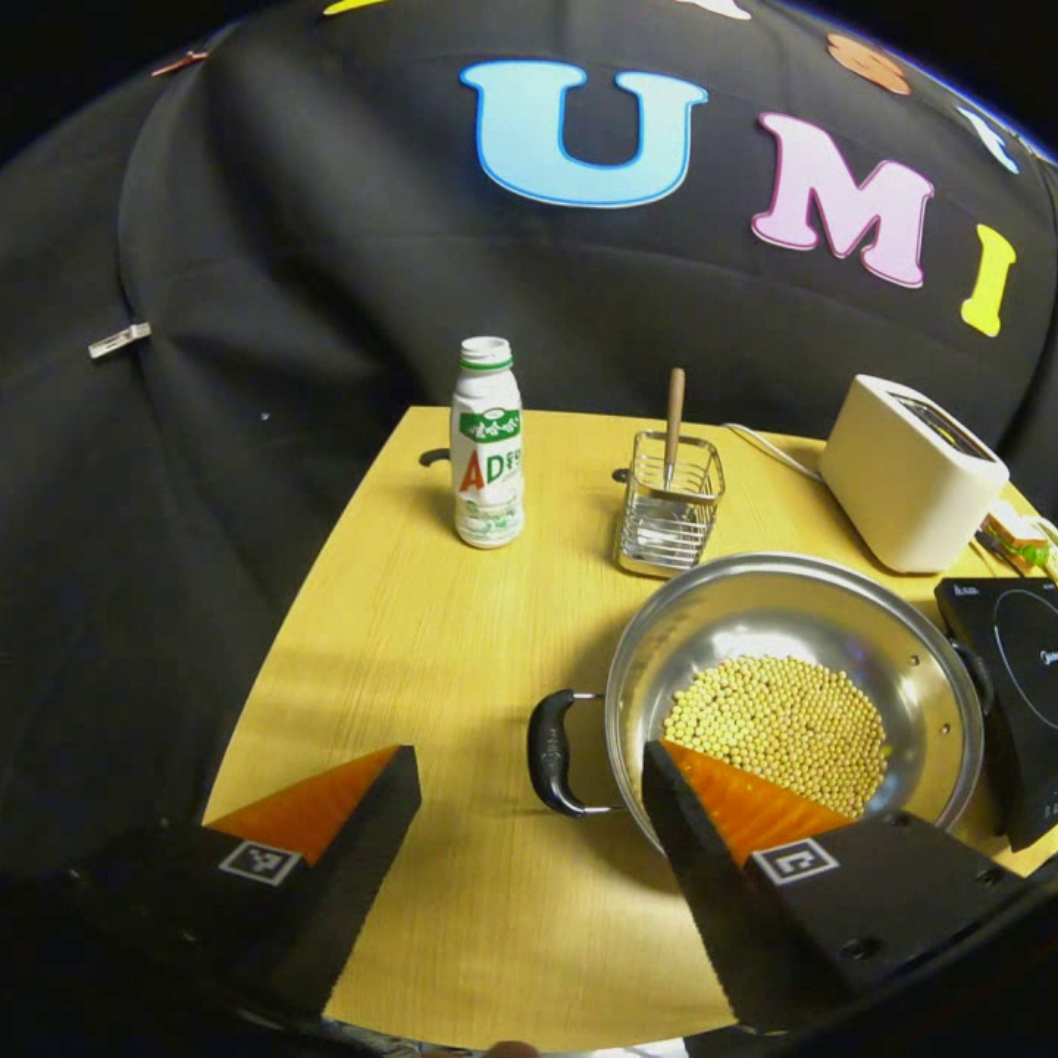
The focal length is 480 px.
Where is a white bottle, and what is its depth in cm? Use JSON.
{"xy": [487, 444], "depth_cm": 35.2}
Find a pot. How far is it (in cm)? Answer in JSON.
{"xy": [795, 692], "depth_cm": 30.7}
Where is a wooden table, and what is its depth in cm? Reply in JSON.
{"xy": [457, 661], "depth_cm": 33.3}
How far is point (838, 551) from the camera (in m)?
0.452
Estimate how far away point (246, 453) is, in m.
0.638
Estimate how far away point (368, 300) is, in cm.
56.2
